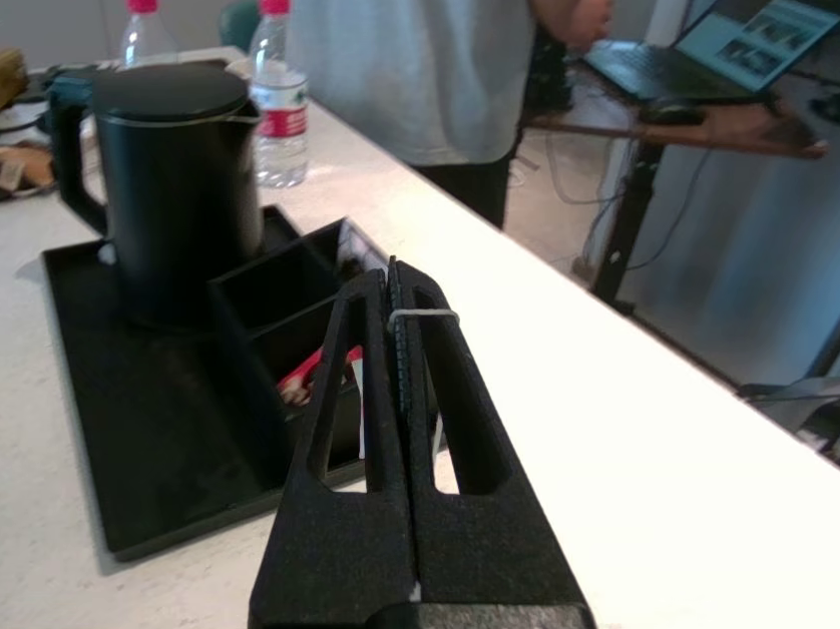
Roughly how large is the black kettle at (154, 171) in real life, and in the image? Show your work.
Real size ≈ 21.3 cm
Edge pixels: (152, 66), (159, 326)
Size in pixels = √((159 - 152)² + (326 - 66)²) = 260 px
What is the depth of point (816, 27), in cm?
115.2
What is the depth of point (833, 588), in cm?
37.5
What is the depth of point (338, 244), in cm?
53.3
